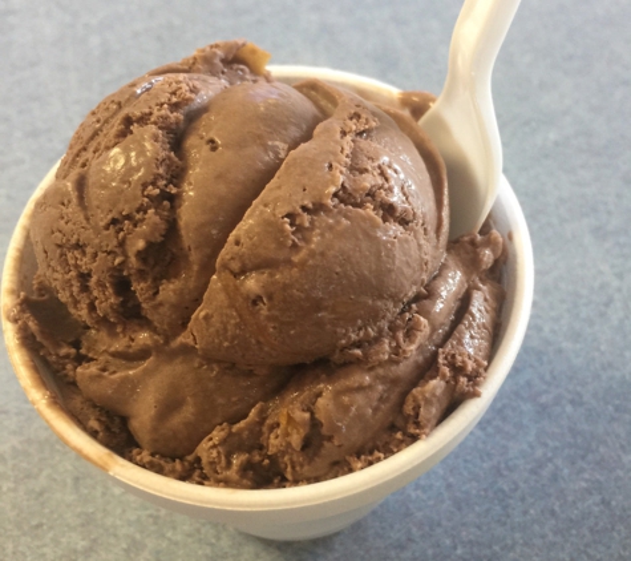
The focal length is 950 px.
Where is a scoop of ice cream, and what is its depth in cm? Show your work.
Pixel: (253, 273)
Opposite edges: (41, 197), (480, 360)
Apparent size = √((480 − 41)² + (360 − 197)²) = 468 px
Physical size ≈ 7.5 cm
Distance = focal length × physical size ÷ apparent size = 950 × 7.5 ÷ 468 = 15.2 cm
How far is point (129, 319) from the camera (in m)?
0.16
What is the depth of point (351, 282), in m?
0.14
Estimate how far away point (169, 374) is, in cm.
15.5
